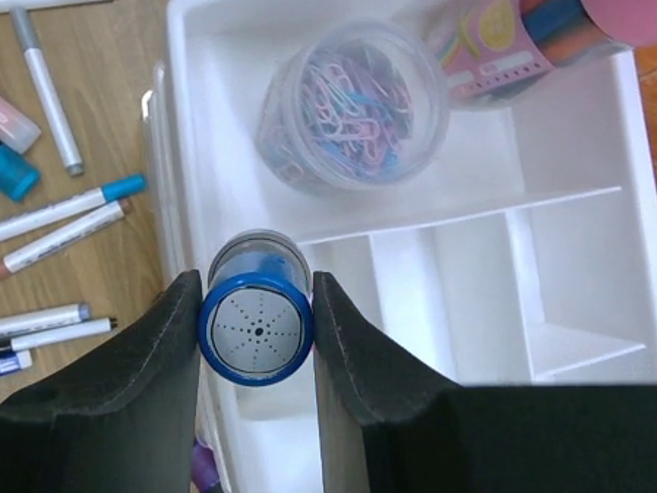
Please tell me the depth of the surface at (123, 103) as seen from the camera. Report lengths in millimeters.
~408 millimeters
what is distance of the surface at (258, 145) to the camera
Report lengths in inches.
~9.2 inches
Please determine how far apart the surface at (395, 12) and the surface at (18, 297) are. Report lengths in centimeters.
~32.0 centimeters
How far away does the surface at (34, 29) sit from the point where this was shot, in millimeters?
~383 millimeters
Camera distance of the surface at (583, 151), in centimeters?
~24.3 centimeters
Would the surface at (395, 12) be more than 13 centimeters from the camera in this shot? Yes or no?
Yes
